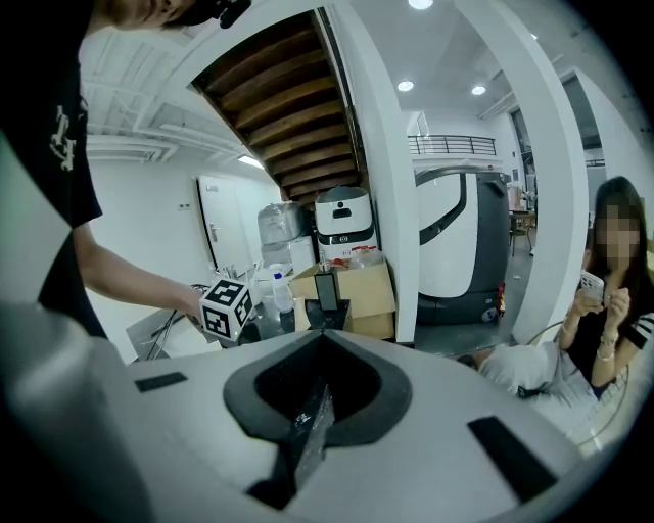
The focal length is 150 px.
Input: Does the spot at column 378, row 211 sit beyond the 2 meters mark from the camera?
(1) Yes
(2) No
Output: (2)
Input: What is the distance between the spot at column 378, row 211 and the spot at column 259, row 147, measured point to point?
(1) 1.73 meters
(2) 7.27 meters
(3) 3.55 meters
Output: (1)
Input: Could you estimate how far the spot at column 306, row 319 is from the camera?
(1) 0.23 meters
(2) 0.12 meters
(3) 0.07 meters
(4) 0.43 meters
Output: (4)
Input: Which of the spot at column 215, row 178 and the spot at column 259, row 147 is at the front, depth-wise?
(1) the spot at column 259, row 147
(2) the spot at column 215, row 178
Output: (1)
Input: How much distance separates the camera from the spot at column 245, row 240?
(1) 3.20 meters
(2) 5.15 meters
Output: (1)
Input: Which lies at a shorter distance from the camera: the spot at column 362, row 286 or the spot at column 204, row 342?
(1) the spot at column 362, row 286
(2) the spot at column 204, row 342
Output: (2)
